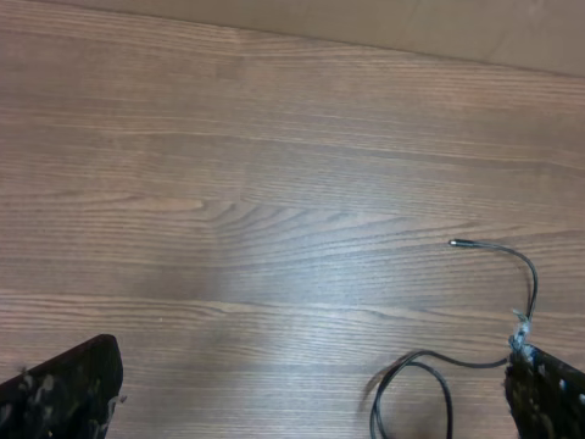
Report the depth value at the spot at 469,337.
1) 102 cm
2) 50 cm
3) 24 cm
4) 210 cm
2
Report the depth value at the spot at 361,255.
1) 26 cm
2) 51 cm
2
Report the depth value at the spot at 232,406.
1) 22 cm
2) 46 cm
2
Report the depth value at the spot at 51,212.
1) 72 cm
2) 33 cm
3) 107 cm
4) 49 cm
4
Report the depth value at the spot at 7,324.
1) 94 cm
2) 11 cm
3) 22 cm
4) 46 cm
4
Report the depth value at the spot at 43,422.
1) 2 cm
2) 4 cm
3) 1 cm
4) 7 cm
4
